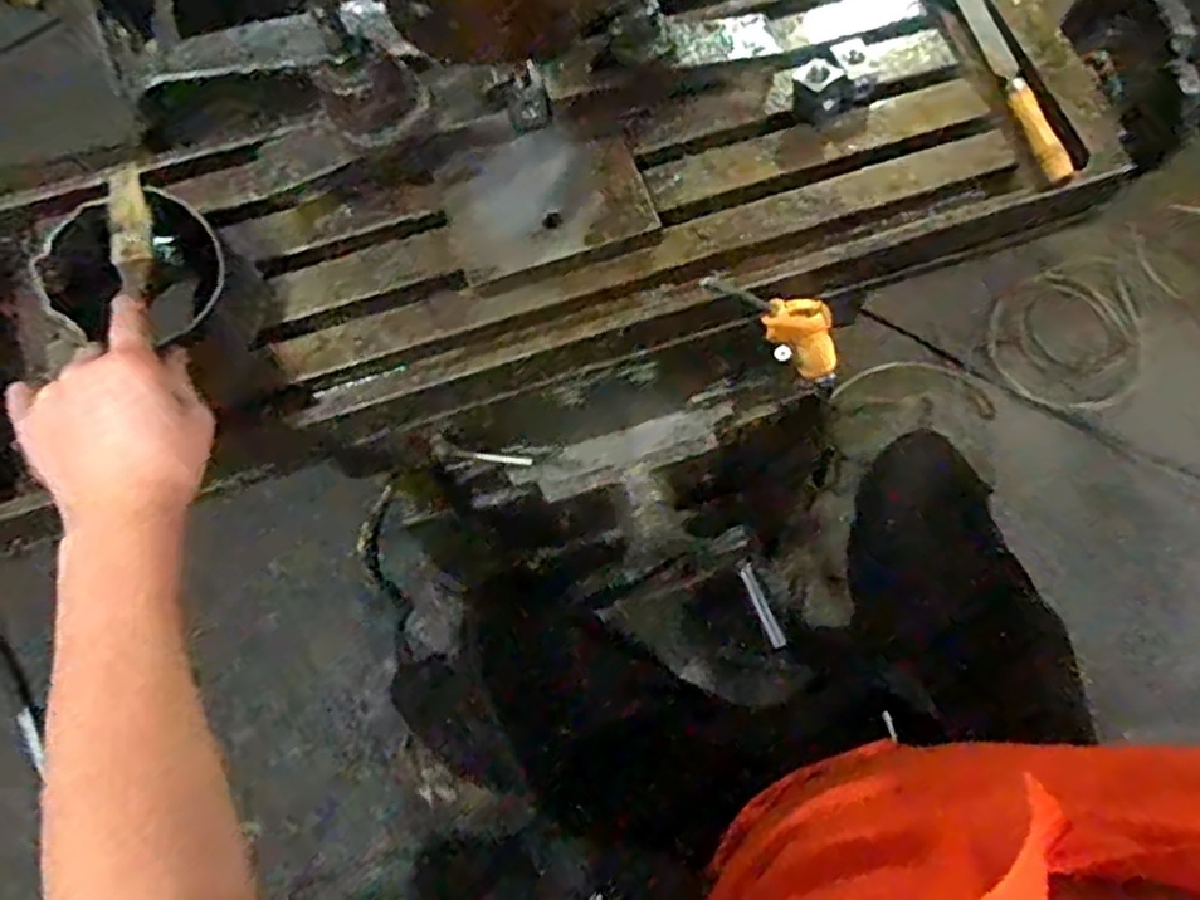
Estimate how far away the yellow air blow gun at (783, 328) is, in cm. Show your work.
Edge pixels: (713, 275), (828, 386)
True size: about 11.4 cm
Size in the image = sqrt((828 - 713)^2 + (386 - 275)^2) = 160 px
Focal length: about 820 px
Distance = focal length * true size / size in the image = 820 * 11.4 / 160 = 58.4 cm
